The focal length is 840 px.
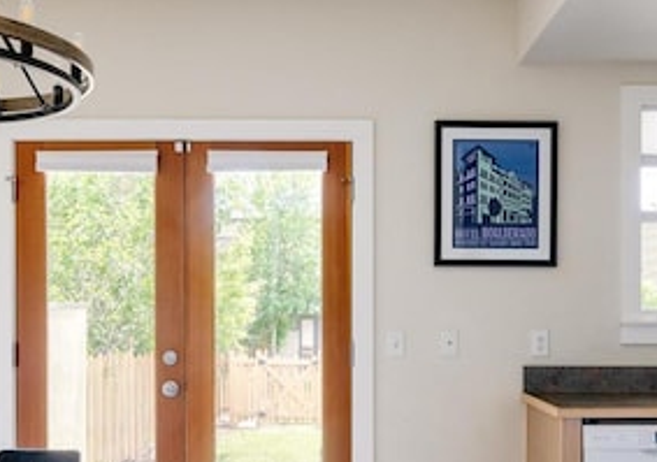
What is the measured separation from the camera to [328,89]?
3692 mm

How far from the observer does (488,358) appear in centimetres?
358

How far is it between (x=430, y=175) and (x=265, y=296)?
2.88 feet

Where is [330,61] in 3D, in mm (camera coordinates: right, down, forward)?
(12, -711, 3702)

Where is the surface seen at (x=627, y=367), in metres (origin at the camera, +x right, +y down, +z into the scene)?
(1.29, 0.59, 3.55)

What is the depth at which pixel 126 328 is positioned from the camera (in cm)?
359

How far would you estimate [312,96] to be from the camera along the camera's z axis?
12.1ft

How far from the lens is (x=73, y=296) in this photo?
3603 millimetres

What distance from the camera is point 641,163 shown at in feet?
12.1

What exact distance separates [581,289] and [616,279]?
157mm

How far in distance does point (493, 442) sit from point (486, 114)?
4.63 ft

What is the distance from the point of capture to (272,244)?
3.64 m

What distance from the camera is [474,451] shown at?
3534 millimetres

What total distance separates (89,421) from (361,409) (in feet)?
3.84

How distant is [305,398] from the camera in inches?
141

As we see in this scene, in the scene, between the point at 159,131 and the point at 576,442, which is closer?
the point at 576,442

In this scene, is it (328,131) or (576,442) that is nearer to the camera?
(576,442)

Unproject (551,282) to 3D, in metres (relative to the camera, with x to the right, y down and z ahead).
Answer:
(0.96, 0.23, 3.61)

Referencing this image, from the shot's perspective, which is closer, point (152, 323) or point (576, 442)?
point (576, 442)

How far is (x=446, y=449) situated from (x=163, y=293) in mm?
1389

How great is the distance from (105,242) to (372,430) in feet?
4.58
